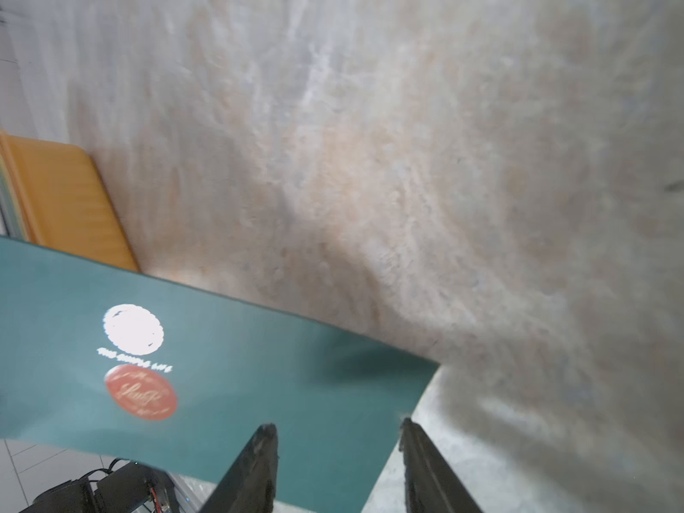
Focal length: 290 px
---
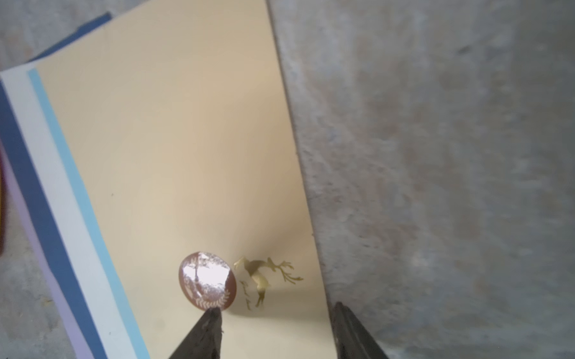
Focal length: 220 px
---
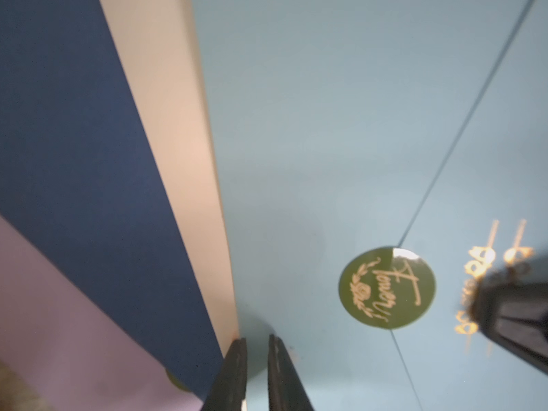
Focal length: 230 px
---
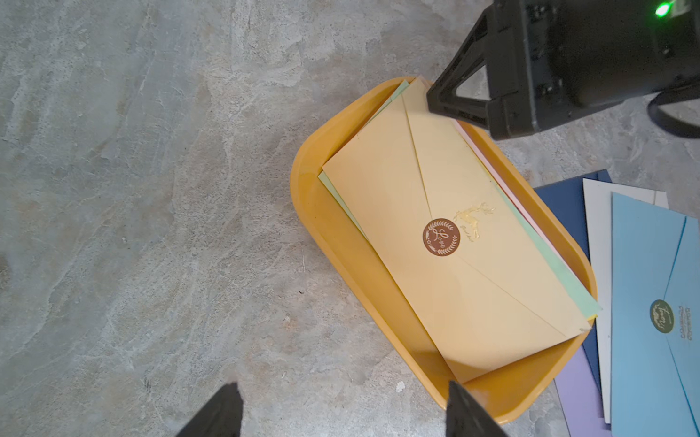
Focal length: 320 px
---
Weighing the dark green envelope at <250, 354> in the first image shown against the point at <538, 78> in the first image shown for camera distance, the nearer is the point at <538, 78> in the first image shown.
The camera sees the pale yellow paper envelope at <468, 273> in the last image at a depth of 261 millimetres.
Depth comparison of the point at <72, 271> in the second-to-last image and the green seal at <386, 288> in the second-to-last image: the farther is the green seal at <386, 288> in the second-to-last image.
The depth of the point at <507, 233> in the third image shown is 89 millimetres.
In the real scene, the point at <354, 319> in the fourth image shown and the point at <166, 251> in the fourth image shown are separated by 173 millimetres, point to point.
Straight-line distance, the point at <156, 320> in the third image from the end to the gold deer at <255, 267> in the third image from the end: 83 millimetres.
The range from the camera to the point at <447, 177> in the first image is 89 millimetres.
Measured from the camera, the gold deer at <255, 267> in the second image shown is 100 millimetres away.
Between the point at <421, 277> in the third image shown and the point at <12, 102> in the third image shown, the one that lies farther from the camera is the point at <421, 277> in the third image shown.
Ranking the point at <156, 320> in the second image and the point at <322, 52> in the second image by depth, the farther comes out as the point at <156, 320> in the second image.
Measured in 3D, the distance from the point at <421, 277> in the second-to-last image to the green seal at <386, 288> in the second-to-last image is 14 millimetres.
